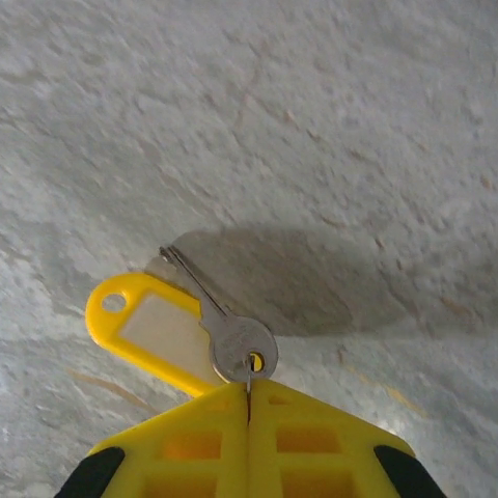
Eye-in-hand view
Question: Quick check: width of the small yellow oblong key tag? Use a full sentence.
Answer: The small yellow oblong key tag measures 0.9 inches across.

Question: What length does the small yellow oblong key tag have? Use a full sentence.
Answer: From one end to the other, the small yellow oblong key tag is roughly 1.4 inches.

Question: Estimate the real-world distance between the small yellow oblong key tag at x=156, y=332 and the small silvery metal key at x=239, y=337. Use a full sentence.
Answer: Measured in 3D, the distance from the small yellow oblong key tag at x=156, y=332 to the small silvery metal key at x=239, y=337 is 0.9 inches.

